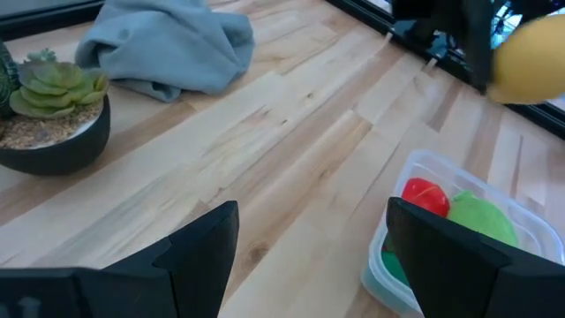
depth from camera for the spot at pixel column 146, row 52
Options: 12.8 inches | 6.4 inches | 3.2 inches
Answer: 12.8 inches
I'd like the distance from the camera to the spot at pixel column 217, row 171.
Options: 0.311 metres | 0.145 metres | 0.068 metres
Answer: 0.311 metres
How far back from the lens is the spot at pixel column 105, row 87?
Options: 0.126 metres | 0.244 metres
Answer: 0.244 metres
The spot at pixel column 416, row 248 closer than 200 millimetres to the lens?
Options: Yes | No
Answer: Yes
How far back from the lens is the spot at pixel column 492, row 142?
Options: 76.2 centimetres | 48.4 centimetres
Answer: 48.4 centimetres
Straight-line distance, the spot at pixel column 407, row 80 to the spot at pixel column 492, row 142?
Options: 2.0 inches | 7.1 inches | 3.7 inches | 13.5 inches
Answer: 7.1 inches
